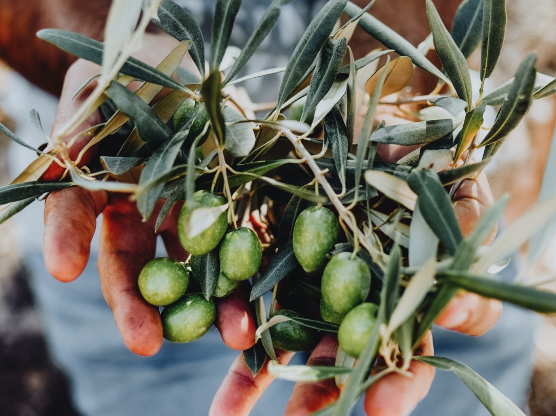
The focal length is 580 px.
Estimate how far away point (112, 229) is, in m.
0.275
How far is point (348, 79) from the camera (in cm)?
22.9
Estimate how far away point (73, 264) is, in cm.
23.0
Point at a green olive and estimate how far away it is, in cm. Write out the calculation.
Location: (314, 237)
Edges: (306, 271), (322, 206)
Apparent size = √((322 - 306)² + (271 - 206)²) = 67 px
Actual size ≈ 2.5 cm
Depth = focal length × actual size / apparent size = 580 × 2.5 / 67 = 21.6 cm
